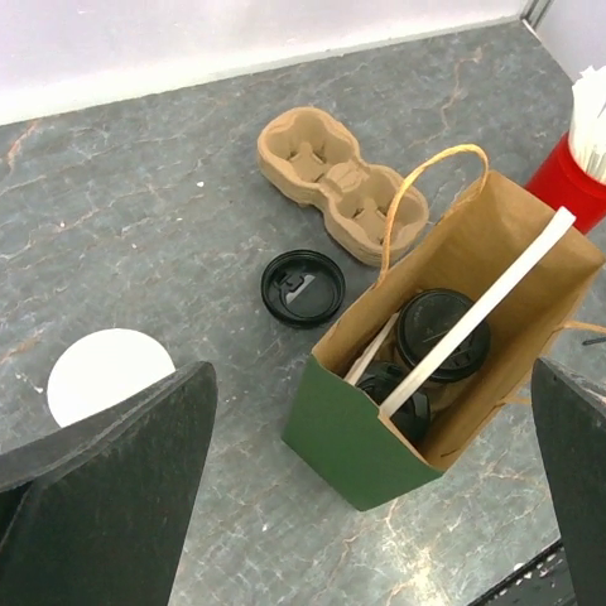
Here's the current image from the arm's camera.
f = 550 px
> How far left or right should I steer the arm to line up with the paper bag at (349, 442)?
1.9 centimeters left.
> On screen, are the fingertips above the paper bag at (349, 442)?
Yes.
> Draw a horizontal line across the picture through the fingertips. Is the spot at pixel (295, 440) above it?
No.
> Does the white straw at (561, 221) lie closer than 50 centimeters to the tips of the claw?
yes
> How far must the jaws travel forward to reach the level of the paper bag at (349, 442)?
9.8 centimeters in the pointing direction.
